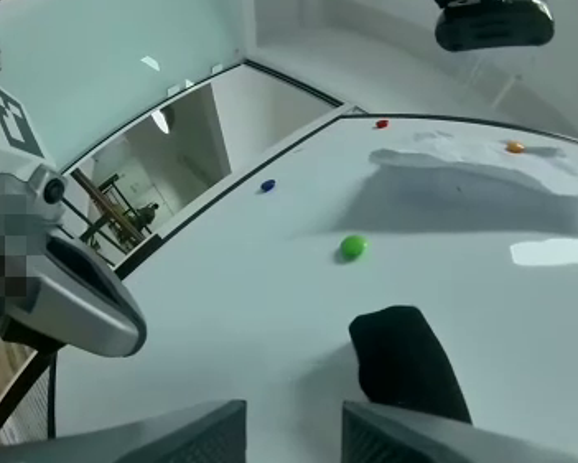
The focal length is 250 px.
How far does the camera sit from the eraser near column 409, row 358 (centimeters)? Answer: 12.7
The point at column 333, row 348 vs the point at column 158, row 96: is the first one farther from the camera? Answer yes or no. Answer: no
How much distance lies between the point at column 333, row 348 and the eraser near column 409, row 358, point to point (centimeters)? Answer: 7.5
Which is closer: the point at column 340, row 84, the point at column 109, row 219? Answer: point at column 340, row 84
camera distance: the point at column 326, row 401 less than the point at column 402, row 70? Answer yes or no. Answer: yes
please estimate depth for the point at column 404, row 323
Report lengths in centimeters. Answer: 15.0
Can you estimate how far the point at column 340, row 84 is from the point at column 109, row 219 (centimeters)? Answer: 183.8
